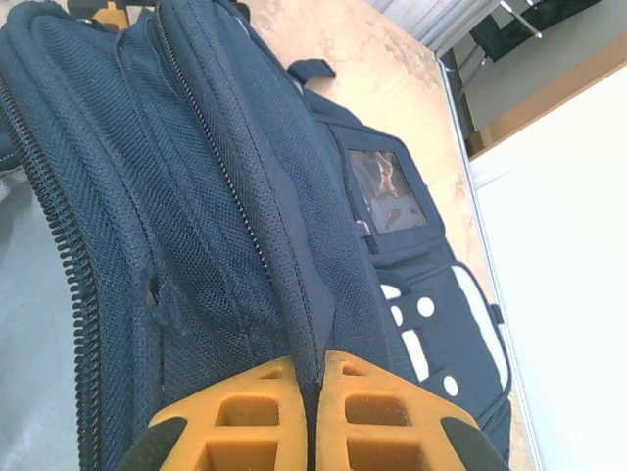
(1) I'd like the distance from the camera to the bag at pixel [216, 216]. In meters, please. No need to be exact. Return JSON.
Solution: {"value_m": 0.09}
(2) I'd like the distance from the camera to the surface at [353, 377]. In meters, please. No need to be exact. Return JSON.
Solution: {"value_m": 0.08}
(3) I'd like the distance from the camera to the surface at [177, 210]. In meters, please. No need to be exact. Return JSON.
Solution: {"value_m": 0.09}
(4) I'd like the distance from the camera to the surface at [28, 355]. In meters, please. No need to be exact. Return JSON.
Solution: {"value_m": 0.21}
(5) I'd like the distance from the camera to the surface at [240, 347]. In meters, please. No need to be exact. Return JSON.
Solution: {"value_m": 0.09}
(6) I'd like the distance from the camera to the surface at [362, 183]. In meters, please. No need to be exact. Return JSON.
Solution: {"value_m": 0.33}
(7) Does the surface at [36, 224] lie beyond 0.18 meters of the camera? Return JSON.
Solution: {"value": true}
